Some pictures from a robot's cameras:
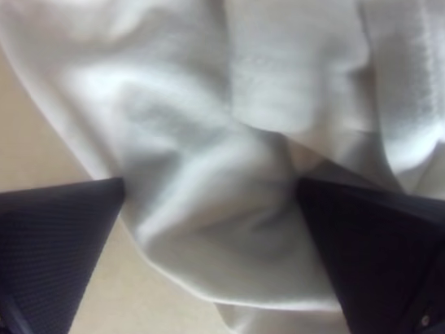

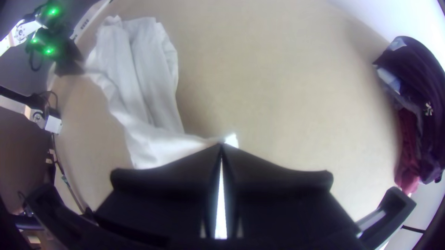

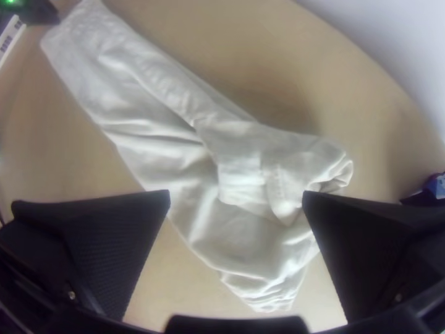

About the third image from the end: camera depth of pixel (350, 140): 9.7 centimetres
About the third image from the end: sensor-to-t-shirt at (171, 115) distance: 10.6 centimetres
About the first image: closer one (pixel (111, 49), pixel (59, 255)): Pixel (59, 255)
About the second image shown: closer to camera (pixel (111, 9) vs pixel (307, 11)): Pixel (307, 11)
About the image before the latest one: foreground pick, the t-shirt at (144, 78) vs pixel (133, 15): The t-shirt at (144, 78)
